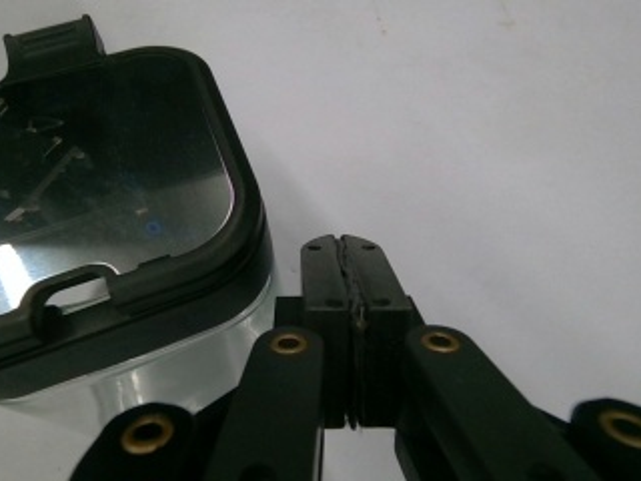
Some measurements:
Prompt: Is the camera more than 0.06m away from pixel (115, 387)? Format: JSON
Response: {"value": true}

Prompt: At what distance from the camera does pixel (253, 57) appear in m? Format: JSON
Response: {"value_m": 0.245}

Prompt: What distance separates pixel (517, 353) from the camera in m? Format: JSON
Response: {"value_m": 0.152}

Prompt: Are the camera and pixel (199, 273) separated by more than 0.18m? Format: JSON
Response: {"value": false}

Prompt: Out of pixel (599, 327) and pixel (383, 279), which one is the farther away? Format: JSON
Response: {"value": "pixel (599, 327)"}

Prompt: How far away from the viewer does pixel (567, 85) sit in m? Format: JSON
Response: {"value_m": 0.225}

